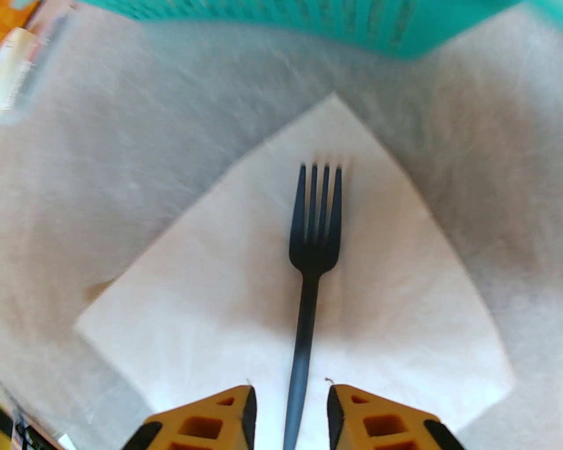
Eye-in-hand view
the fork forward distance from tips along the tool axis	59 mm
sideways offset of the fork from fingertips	10 mm right
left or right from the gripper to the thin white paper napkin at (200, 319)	Left
